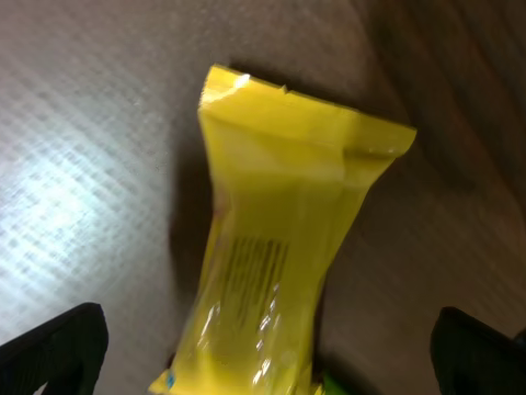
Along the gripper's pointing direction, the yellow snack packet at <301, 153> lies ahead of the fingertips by 3.1 cm.
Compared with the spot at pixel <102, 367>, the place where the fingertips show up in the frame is higher.
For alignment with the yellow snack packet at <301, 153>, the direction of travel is right.
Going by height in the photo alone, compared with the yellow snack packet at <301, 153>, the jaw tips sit lower.
